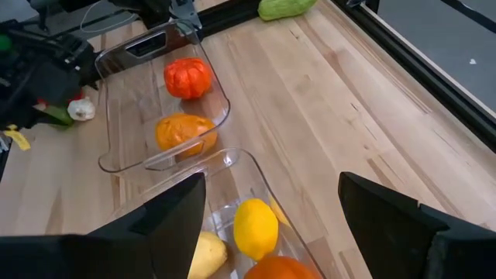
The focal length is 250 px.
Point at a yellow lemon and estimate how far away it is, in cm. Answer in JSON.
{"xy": [256, 220], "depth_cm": 28.0}
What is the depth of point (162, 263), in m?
0.066
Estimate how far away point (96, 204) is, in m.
0.387
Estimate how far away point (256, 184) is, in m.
0.354
